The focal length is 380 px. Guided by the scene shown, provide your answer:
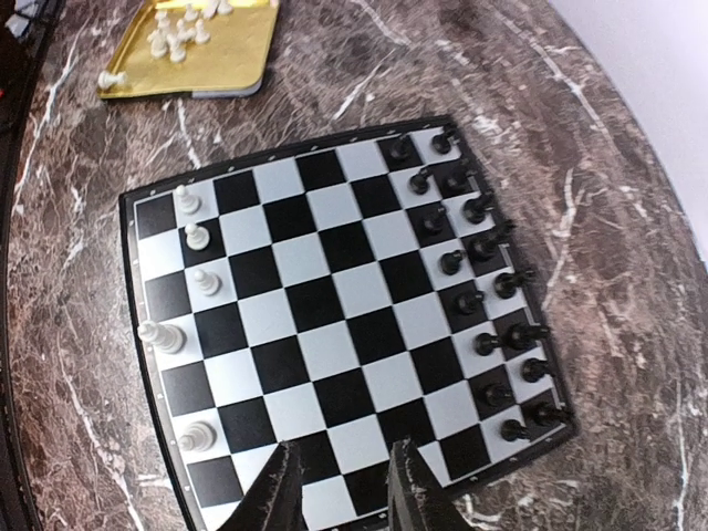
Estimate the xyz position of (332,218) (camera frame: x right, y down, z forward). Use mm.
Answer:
(-8, -33, 262)

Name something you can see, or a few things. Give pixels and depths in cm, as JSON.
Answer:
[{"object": "gold tray", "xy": [221, 66], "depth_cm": 31.9}]

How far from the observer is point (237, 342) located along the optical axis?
0.761ft

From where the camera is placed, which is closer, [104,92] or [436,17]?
[104,92]

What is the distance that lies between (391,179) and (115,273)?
0.726 feet

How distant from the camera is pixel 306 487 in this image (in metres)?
0.21

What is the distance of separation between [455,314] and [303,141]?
0.17m

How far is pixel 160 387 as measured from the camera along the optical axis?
218 mm

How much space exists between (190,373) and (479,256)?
8.38 inches

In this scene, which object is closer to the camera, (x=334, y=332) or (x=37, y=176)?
(x=334, y=332)

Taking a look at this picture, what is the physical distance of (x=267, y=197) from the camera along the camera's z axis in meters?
0.26

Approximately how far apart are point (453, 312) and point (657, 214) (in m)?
0.29

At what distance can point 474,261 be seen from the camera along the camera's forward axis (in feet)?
0.86

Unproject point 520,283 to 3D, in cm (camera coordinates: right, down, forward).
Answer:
(11.8, 1.1, 23.5)

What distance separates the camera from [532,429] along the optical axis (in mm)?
227

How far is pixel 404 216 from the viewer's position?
267mm

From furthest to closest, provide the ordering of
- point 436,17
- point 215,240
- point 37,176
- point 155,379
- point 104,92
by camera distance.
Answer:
1. point 436,17
2. point 104,92
3. point 37,176
4. point 215,240
5. point 155,379

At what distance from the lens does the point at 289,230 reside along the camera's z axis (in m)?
0.26
